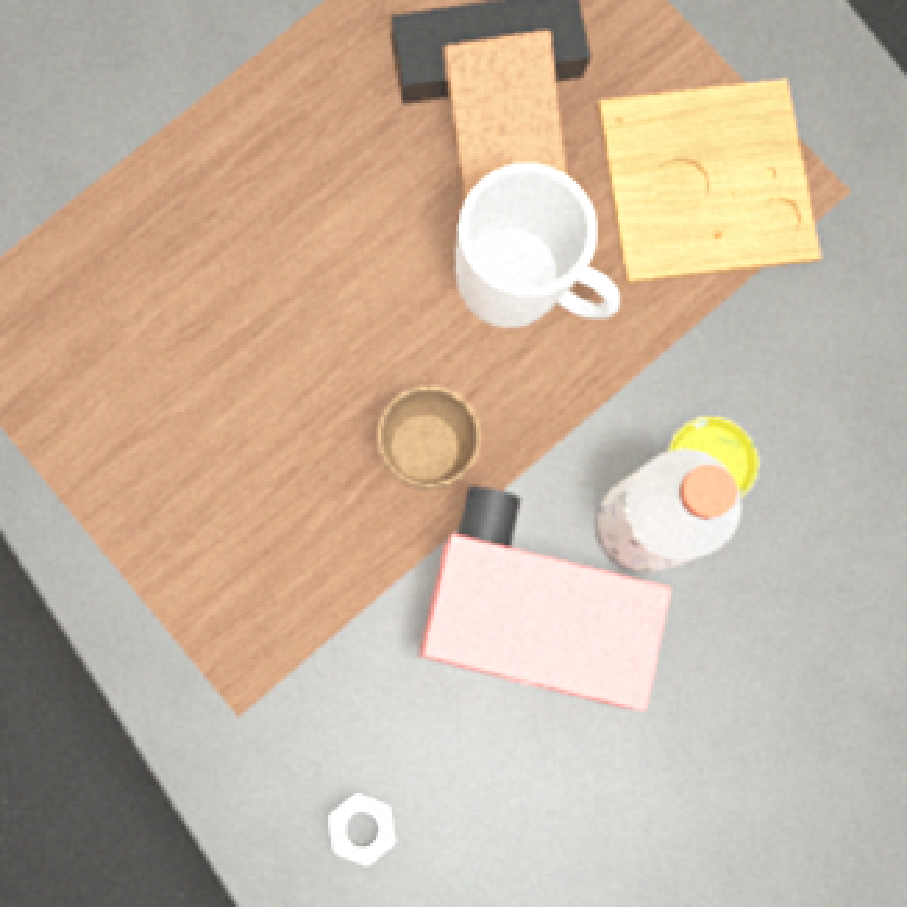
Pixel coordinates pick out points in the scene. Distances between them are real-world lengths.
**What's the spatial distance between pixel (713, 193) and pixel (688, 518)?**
About 302 mm

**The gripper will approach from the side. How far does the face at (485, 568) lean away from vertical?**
About 90°

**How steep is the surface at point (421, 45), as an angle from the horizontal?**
About 0°

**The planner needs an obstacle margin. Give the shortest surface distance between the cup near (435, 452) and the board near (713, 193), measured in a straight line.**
About 155 mm

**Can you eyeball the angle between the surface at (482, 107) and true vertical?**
About 69°

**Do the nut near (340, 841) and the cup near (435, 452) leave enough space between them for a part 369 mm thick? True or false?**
False

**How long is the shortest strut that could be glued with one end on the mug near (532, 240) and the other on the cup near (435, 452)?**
About 62 mm

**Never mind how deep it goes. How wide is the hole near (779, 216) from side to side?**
About 30 mm

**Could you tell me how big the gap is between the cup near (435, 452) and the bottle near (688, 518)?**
About 92 mm

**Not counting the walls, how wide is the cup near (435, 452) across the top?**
About 64 mm

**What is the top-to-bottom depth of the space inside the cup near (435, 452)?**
About 48 mm

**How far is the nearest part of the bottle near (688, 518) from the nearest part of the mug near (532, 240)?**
About 105 mm

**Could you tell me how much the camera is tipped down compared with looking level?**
About 80°

